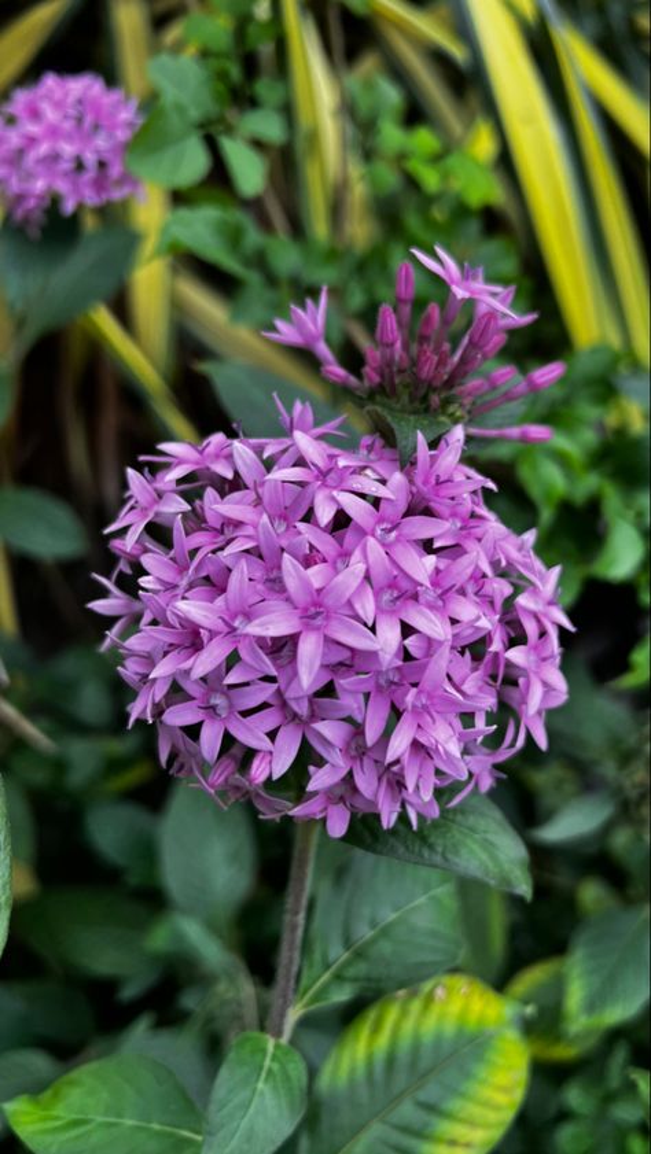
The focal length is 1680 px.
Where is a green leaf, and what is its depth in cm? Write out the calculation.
Pixel: (455, 844)
Edge pixels: (349, 828), (526, 855)
Apparent span = √((526 − 349)² + (855 − 828)²) = 179 px
Physical span ≈ 3.1 cm
Distance = focal length × physical span ÷ apparent span = 1680 × 3.1 ÷ 179 = 29.1 cm
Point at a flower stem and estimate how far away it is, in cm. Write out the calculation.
Pixel: (294, 929)
Edge pixels: (278, 1036), (308, 822)
Apparent span = √((308 − 278)² + (1036 − 822)²) = 216 px
Physical span ≈ 4.0 cm
Distance = focal length × physical span ÷ apparent span = 1680 × 4.0 ÷ 216 = 31.1 cm
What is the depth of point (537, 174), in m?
0.46
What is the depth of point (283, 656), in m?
0.26
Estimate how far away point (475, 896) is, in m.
0.41
